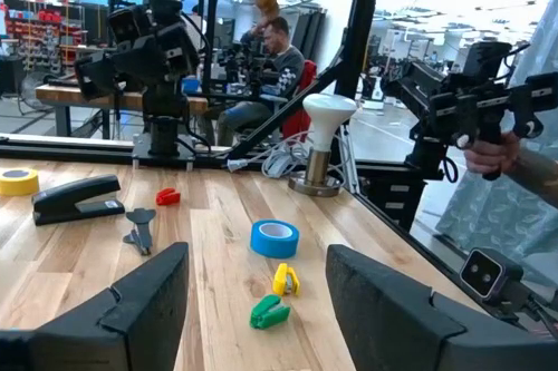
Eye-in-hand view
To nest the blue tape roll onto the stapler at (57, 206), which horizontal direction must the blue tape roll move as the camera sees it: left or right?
left
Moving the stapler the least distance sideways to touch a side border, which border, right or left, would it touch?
left
